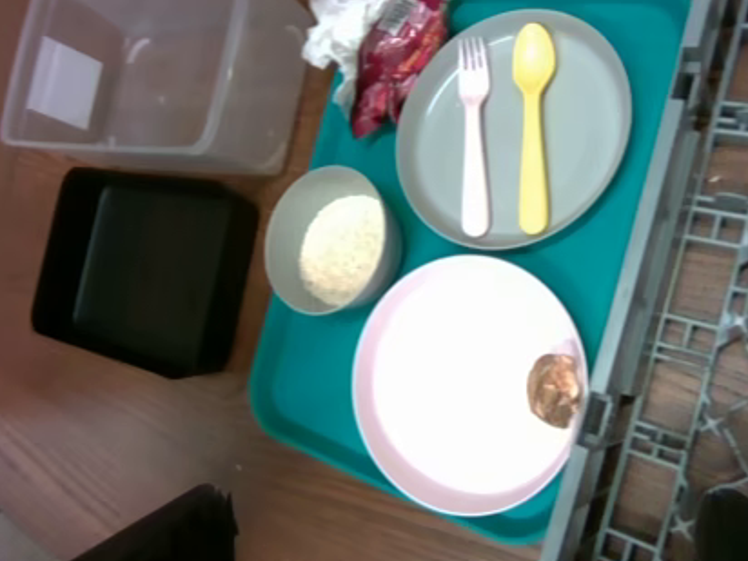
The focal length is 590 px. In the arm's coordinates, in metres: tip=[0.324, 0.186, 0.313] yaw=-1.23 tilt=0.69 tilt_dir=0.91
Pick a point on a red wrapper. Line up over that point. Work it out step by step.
Red wrapper: at (405, 39)
Spot straight below the gripper: (664, 418)
Error right in the image: about -0.174 m
Error up in the image: about 0.284 m
Image right, in the arm's axes = (cos(yaw), sin(yaw)) = (cos(-1.23), sin(-1.23)) = (0.334, -0.942)
Image up, in the arm's axes = (-sin(yaw), cos(yaw)) = (0.942, 0.334)
Move = error right * image right + error up * image up = -0.174 * (0.334, -0.942) + 0.284 * (0.942, 0.334) = (0.209, 0.259) m
Goal = tip + move = (0.324, 0.186) + (0.209, 0.259) = (0.533, 0.445) m
Length of the move = sqrt(0.209^2 + 0.259^2) = 0.333 m
Lined up before the move (within 0.02 m)? 0.333 >= 0.02, so no
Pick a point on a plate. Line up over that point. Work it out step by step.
Plate: at (587, 93)
Spot straight below the gripper: (664, 418)
Error right in the image: about -0.045 m
Error up in the image: about 0.233 m
Image right, in the arm's axes = (cos(yaw), sin(yaw)) = (cos(-1.23), sin(-1.23)) = (0.334, -0.942)
Image up, in the arm's axes = (-sin(yaw), cos(yaw)) = (0.942, 0.334)
Move = error right * image right + error up * image up = -0.045 * (0.334, -0.942) + 0.233 * (0.942, 0.334) = (0.204, 0.120) m
Goal = tip + move = (0.324, 0.186) + (0.204, 0.120) = (0.528, 0.306) m
Length of the move = sqrt(0.204^2 + 0.120^2) = 0.237 m
Lined up before the move (within 0.02 m)? 0.237 >= 0.02, so no
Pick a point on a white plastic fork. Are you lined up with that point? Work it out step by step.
White plastic fork: at (474, 51)
Spot straight below the gripper: (664, 418)
Error right in the image: about -0.130 m
Error up in the image: about 0.282 m
Image right, in the arm's axes = (cos(yaw), sin(yaw)) = (cos(-1.23), sin(-1.23)) = (0.334, -0.942)
Image up, in the arm's axes = (-sin(yaw), cos(yaw)) = (0.942, 0.334)
Move = error right * image right + error up * image up = -0.130 * (0.334, -0.942) + 0.282 * (0.942, 0.334) = (0.222, 0.217) m
Goal = tip + move = (0.324, 0.186) + (0.222, 0.217) = (0.546, 0.403) m
Length of the move = sqrt(0.222^2 + 0.217^2) = 0.310 m
Lined up (within 0.02 m)? 0.310 >= 0.02, so no
